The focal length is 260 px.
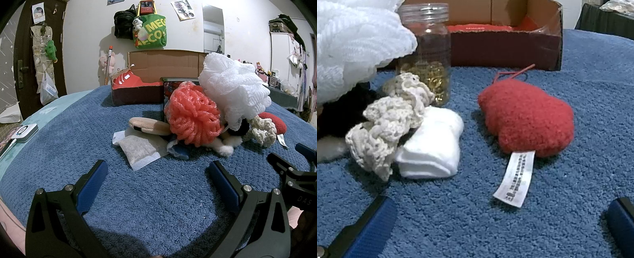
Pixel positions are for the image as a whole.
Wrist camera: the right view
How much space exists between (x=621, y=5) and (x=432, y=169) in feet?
3.613

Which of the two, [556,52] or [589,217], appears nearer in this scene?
[589,217]

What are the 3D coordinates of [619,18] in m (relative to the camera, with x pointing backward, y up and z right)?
(-0.801, 0.431, 0.548)

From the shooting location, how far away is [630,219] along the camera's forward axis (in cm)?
7.8

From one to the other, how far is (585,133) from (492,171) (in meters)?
0.070

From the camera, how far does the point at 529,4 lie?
0.409 m

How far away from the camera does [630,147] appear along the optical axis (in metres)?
0.137

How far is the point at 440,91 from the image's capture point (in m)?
0.190

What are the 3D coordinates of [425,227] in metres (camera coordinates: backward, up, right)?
(-0.099, -0.041, -0.021)

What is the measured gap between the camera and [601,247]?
8.4 centimetres

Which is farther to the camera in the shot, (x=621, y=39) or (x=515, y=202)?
(x=621, y=39)

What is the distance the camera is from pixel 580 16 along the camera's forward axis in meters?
1.212

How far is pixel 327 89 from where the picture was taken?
0.348ft

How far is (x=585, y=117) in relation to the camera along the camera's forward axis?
0.172 meters

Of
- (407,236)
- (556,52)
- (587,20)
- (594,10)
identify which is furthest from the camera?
(587,20)

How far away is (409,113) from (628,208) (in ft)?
0.341

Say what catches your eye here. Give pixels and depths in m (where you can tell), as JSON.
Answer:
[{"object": "white tag", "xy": [515, 178], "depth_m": 0.118}, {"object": "red plush heart", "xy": [527, 115], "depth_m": 0.127}, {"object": "white mesh puff", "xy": [334, 43]}, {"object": "open cardboard box", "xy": [500, 34], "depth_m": 0.229}]

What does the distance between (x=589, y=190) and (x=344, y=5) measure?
150mm
